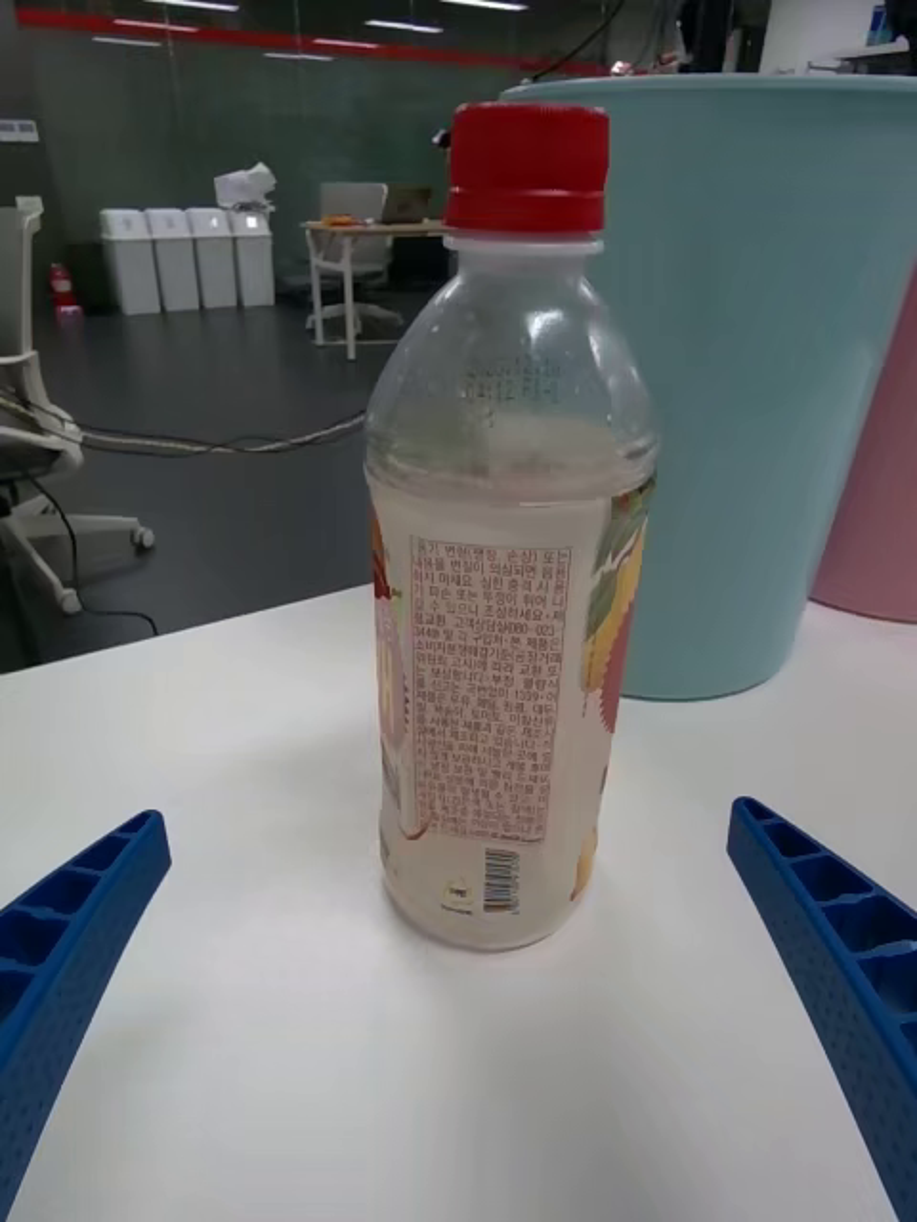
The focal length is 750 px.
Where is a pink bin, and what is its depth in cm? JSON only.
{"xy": [870, 554], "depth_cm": 37.5}
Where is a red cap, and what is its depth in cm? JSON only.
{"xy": [497, 167], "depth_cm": 13.3}
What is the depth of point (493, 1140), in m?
0.17
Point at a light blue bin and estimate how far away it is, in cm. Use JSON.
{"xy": [759, 270], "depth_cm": 23.0}
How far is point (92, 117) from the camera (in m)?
5.24
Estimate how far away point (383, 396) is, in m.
0.16
